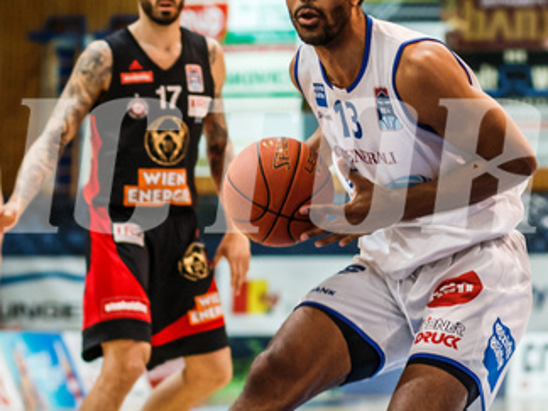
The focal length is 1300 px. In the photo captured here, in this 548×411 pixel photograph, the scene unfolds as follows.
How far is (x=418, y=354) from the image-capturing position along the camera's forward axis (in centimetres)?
380

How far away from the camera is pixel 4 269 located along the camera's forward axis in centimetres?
1858

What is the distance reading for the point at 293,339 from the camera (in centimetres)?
383

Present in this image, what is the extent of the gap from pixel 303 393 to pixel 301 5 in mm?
1161

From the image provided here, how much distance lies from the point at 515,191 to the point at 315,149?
0.68m

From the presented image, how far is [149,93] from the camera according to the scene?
5797 millimetres

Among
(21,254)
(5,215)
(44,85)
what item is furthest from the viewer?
(44,85)

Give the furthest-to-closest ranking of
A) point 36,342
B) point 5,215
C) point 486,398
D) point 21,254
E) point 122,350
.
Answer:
point 21,254 > point 36,342 > point 122,350 > point 5,215 > point 486,398

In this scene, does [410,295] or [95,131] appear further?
[95,131]

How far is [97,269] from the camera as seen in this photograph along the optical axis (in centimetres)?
558

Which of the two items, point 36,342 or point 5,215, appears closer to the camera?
point 5,215

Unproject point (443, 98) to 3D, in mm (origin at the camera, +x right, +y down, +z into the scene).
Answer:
(512, -321, 3898)

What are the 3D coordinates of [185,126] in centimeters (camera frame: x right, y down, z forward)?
(-40, -36, 590)

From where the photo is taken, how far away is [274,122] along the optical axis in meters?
21.1

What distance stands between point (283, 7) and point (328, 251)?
5.26 meters

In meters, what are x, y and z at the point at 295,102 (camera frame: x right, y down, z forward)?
(0.34, -1.68, 21.24)

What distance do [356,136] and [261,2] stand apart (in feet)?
58.2

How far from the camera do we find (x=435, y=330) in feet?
12.6

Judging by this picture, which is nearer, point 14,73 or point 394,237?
point 394,237

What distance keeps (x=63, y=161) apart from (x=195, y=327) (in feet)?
55.7

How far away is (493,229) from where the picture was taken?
403cm

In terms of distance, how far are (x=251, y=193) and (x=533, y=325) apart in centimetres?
1367

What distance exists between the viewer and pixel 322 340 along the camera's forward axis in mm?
3854
